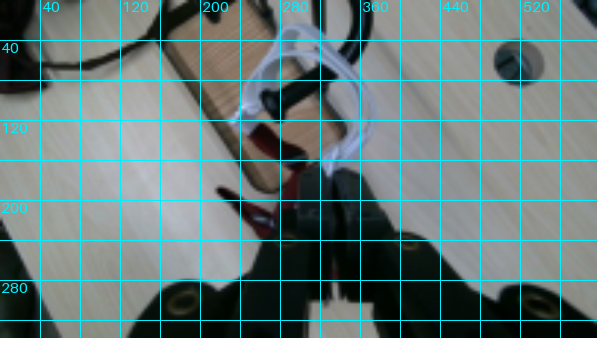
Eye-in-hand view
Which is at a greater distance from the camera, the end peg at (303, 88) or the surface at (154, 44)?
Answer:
the surface at (154, 44)
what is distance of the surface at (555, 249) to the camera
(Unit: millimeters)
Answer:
~286 millimeters
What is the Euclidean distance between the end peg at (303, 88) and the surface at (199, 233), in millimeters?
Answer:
~241 millimeters
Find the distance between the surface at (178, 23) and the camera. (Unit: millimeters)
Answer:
~307 millimeters
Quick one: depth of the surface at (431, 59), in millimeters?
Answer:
~310 millimeters
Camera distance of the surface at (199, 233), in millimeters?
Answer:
~295 millimeters
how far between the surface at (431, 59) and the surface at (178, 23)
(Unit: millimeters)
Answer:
~259 millimeters
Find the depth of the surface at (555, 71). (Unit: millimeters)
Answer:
~306 millimeters
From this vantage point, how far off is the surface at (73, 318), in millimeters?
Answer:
~287 millimeters
